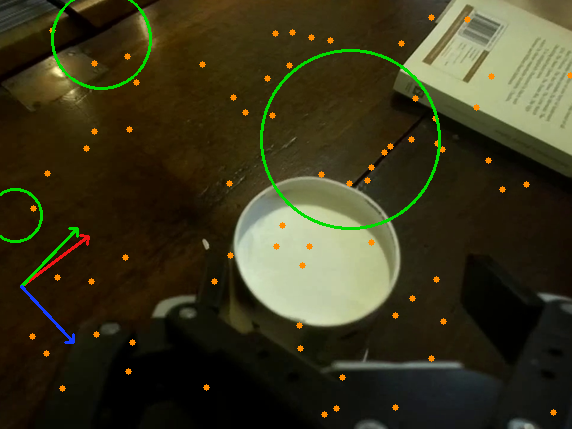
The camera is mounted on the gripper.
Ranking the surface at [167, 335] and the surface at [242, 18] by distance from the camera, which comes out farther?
surface at [242, 18]
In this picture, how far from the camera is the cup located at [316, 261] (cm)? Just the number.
15.1
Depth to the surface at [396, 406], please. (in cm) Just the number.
8.6
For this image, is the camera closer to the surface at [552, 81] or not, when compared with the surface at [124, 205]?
Nope.
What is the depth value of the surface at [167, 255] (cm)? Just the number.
27.6
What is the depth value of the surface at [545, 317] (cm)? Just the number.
11.6
